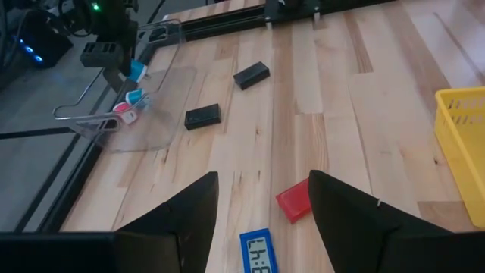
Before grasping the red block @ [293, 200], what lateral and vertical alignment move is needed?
Jog 1.9 inches to the right and 4.4 inches down.
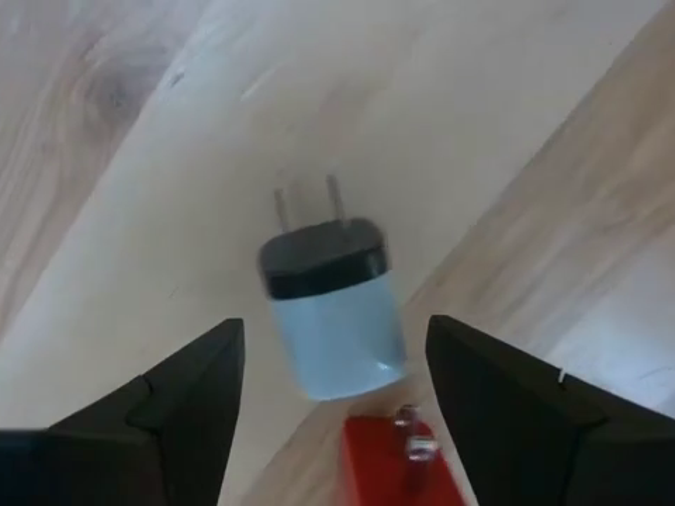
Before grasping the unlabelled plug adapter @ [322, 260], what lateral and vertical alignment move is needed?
Jog 0.2 inches to the left and 0.8 inches up.
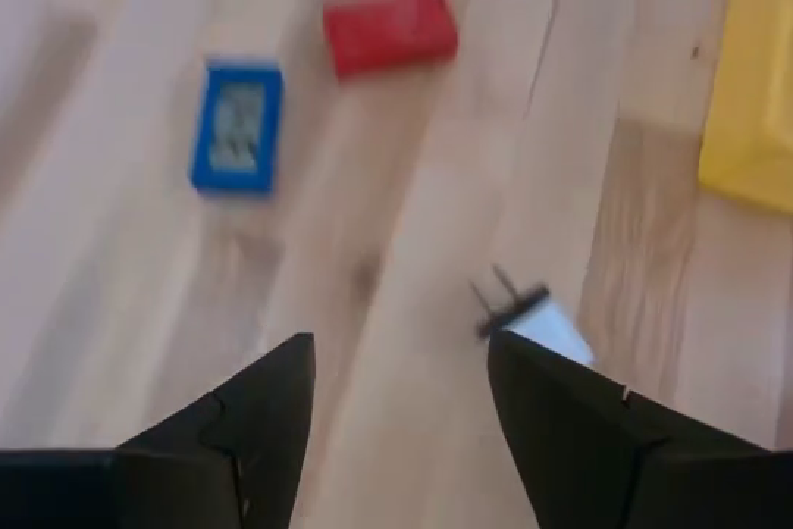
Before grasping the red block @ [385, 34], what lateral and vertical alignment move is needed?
Jog 0.0 inches to the left and 3.3 inches up.
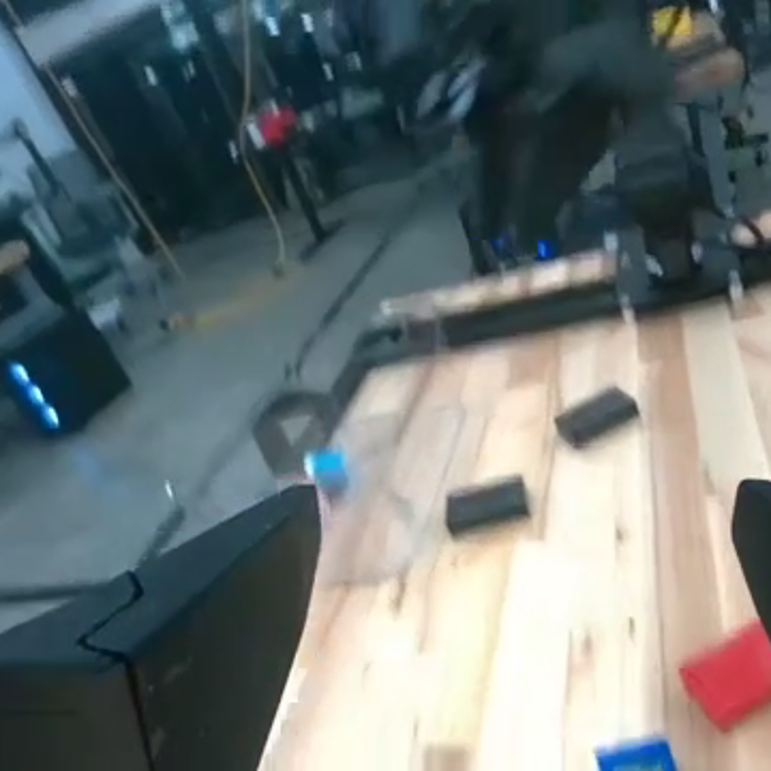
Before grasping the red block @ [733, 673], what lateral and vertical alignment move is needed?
Jog 4.6 inches to the right and 7.5 inches down.
